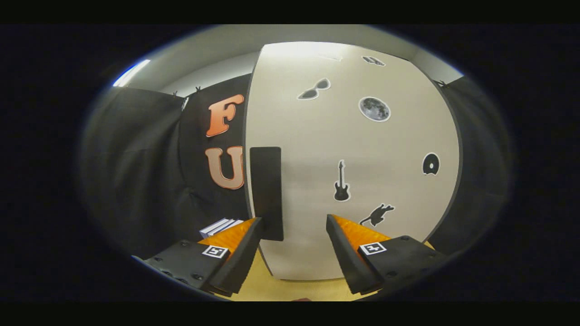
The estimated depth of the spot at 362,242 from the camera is 3.4 in.
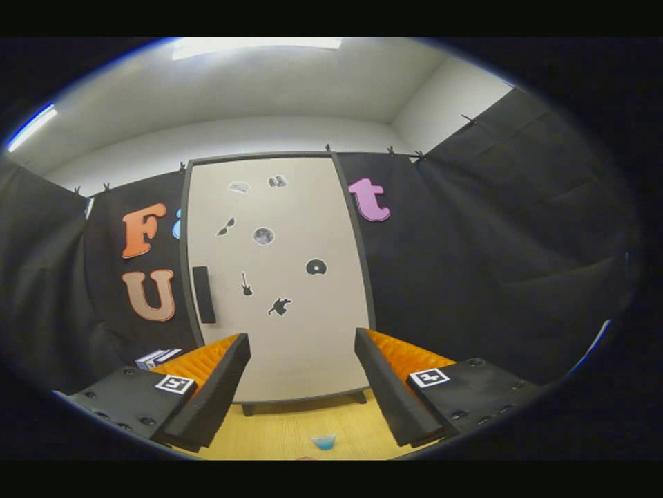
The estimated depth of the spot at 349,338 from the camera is 14.4 in.
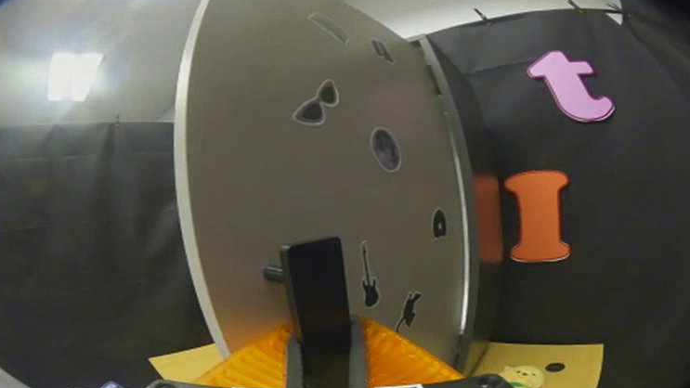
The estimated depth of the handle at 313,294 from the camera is 4.3 in.
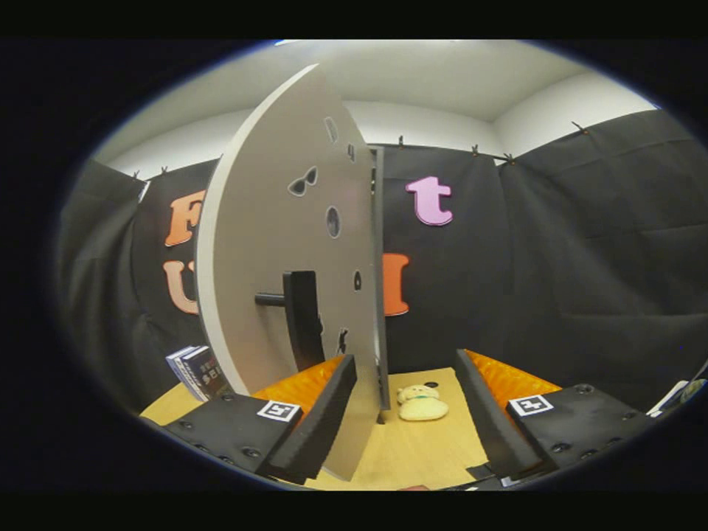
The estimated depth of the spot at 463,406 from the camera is 22.6 in.
